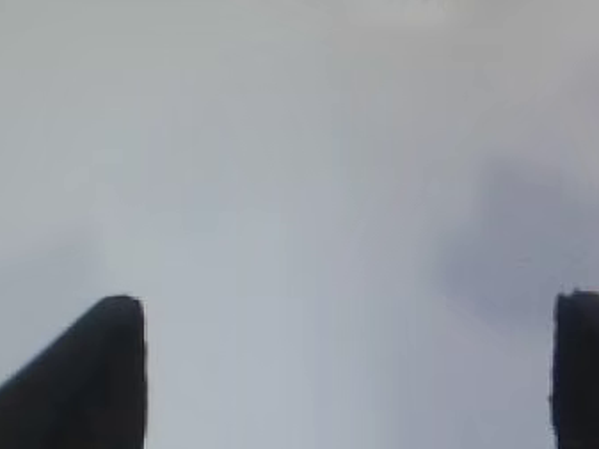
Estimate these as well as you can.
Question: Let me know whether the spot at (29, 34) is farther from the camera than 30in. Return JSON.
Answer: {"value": false}

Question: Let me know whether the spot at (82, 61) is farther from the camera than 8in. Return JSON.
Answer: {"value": true}

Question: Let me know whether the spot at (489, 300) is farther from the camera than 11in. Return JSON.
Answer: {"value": true}

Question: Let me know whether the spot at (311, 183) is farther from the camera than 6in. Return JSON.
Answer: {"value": true}

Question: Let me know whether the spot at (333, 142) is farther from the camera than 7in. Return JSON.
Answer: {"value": true}

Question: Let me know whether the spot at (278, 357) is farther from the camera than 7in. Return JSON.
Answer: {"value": true}

